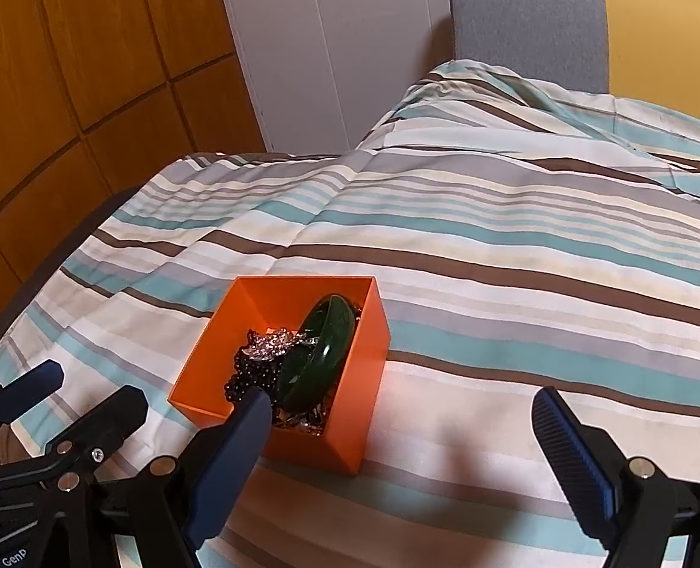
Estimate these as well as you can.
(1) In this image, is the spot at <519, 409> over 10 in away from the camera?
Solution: no
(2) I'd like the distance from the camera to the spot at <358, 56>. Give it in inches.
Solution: approximately 45.1 in
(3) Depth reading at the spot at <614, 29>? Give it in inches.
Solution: approximately 20.7 in
